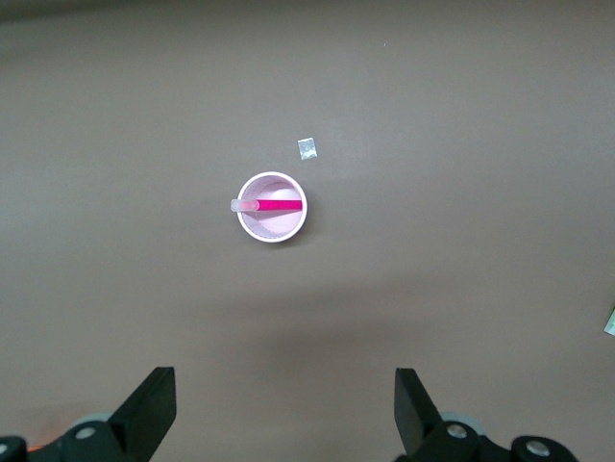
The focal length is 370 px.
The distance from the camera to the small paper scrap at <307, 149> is 56 centimetres.
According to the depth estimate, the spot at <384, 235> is 57 centimetres from the camera.
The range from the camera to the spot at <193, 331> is 59 centimetres.
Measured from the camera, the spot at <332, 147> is 56 centimetres away.
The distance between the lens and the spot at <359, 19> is 54 centimetres.
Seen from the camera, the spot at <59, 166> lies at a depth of 57 centimetres.
